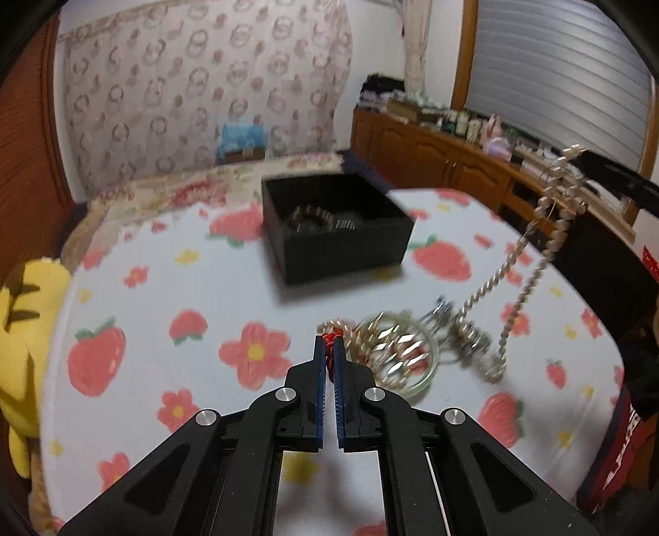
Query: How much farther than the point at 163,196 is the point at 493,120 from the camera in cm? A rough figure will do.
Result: 17
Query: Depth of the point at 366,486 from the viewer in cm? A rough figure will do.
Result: 11
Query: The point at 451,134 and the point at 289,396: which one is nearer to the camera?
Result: point at 289,396
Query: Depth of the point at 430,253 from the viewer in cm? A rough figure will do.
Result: 29
